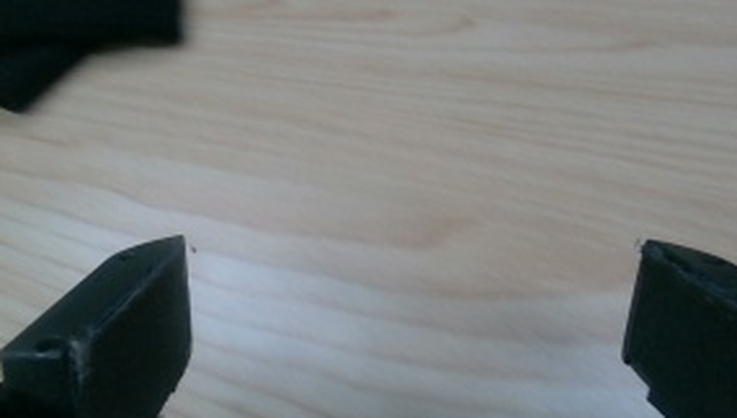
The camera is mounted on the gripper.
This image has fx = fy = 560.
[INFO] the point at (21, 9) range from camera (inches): 8.7
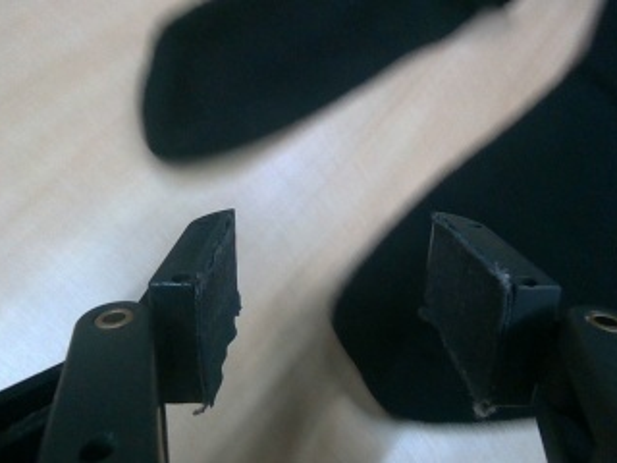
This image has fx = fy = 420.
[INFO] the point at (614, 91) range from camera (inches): 7.1
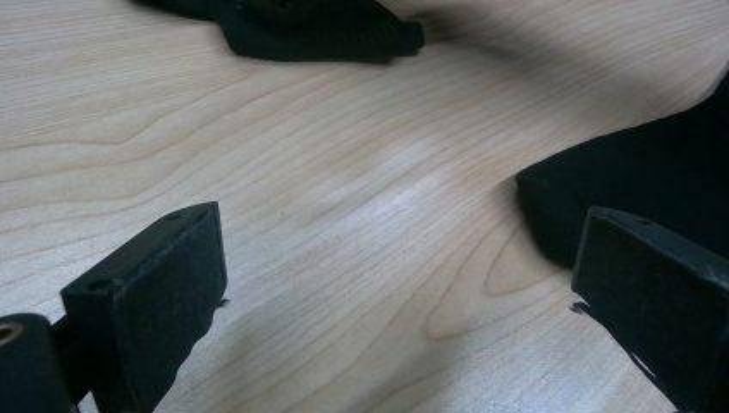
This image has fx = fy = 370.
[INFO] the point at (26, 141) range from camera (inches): 5.1
